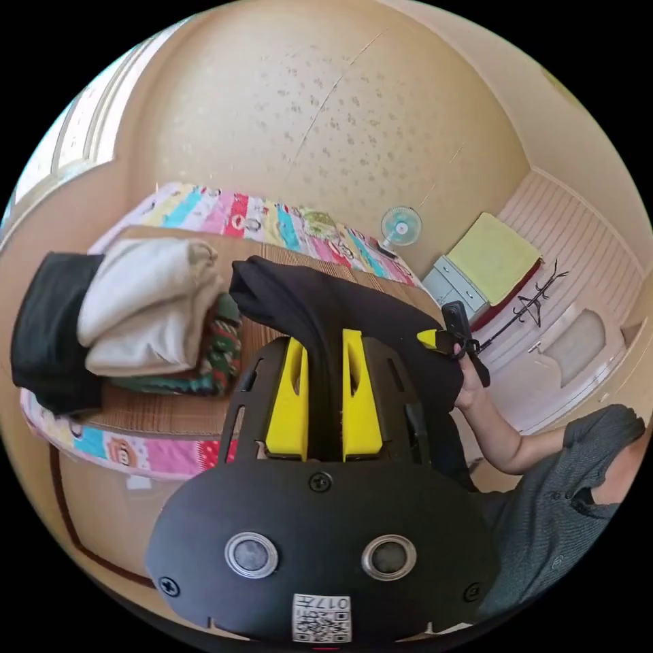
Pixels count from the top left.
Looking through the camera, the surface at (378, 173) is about 1.2 metres away.
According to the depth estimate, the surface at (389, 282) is 1.2 metres from the camera.
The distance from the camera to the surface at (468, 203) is 1.5 metres.
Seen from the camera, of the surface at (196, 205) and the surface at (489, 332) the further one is the surface at (489, 332).
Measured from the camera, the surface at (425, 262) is 2.1 metres away.
